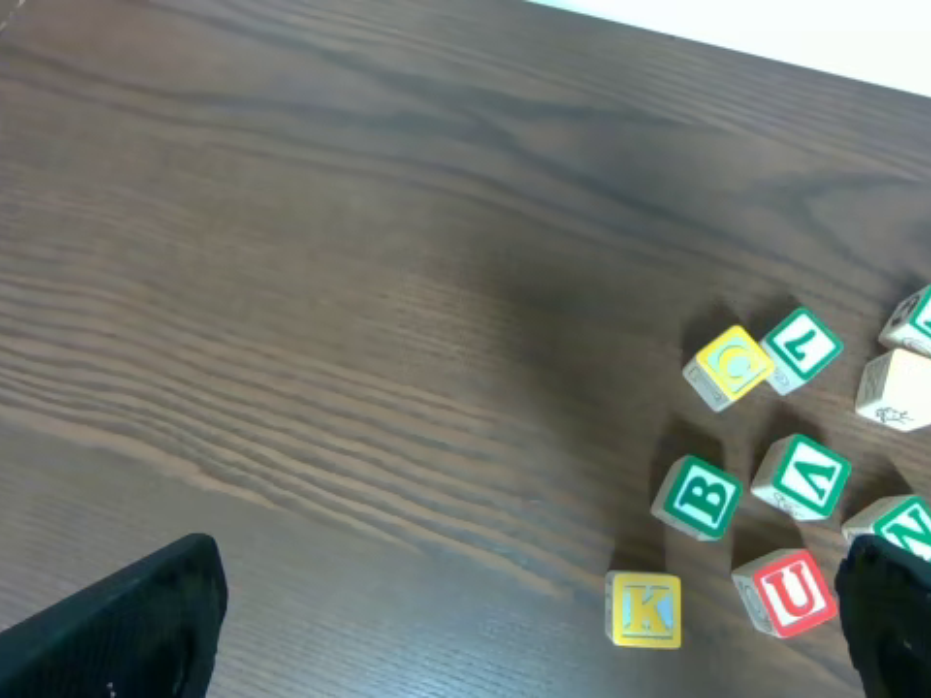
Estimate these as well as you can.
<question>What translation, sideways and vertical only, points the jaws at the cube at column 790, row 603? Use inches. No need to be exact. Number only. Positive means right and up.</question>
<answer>[5, -6]</answer>
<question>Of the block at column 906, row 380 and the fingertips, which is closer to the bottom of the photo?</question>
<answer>the fingertips</answer>
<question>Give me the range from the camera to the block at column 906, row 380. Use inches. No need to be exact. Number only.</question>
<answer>12</answer>
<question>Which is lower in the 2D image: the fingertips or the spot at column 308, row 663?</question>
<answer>the spot at column 308, row 663</answer>
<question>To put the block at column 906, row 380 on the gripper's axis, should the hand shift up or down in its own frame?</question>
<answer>down</answer>
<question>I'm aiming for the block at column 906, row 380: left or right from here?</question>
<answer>right</answer>
